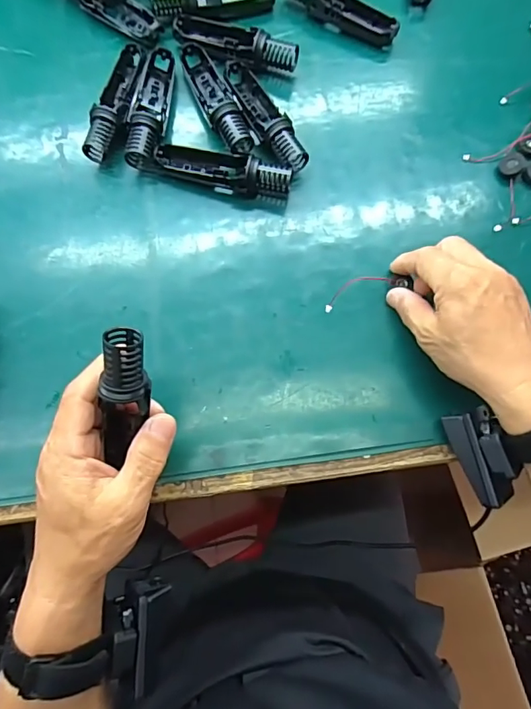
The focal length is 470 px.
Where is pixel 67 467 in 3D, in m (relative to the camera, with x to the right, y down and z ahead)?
(-0.118, 0.067, 0.278)

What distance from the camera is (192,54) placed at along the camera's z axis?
446 millimetres

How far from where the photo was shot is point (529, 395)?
0.985 feet

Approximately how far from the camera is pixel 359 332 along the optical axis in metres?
0.393

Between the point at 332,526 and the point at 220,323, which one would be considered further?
the point at 332,526

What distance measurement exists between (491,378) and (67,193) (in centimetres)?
38.0

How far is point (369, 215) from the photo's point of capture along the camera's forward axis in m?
0.420

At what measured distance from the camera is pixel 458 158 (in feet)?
1.440

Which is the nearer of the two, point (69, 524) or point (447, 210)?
point (69, 524)

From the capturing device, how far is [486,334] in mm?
311

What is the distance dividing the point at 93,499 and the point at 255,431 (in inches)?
5.24

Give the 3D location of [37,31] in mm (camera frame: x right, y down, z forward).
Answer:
(-227, -321, 464)

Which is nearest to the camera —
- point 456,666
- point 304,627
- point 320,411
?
point 320,411

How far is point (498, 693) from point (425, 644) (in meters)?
0.407

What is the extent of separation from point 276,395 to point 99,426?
13.8cm

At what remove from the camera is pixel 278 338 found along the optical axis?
0.387m

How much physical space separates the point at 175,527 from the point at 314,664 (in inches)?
28.33

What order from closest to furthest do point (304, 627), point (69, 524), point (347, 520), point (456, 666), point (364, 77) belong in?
1. point (69, 524)
2. point (304, 627)
3. point (364, 77)
4. point (347, 520)
5. point (456, 666)

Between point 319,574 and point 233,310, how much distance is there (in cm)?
34.6

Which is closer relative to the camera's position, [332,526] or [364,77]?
[364,77]

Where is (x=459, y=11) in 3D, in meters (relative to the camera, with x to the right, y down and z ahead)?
(0.203, -0.358, 0.487)

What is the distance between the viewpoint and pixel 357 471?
0.361m

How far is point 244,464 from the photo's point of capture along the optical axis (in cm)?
35.8
